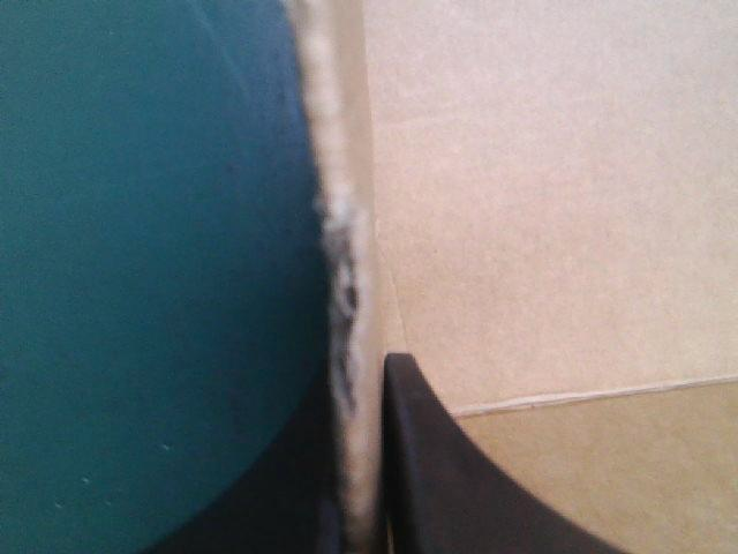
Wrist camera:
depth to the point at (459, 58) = 15.7 centimetres
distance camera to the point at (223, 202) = 17.9 centimetres
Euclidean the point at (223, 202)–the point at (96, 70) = 5.5 centimetres
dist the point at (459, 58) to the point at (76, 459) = 17.6 centimetres
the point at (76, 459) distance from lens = 19.2 centimetres
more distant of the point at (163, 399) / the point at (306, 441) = The point at (163, 399)
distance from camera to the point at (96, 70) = 17.6 centimetres
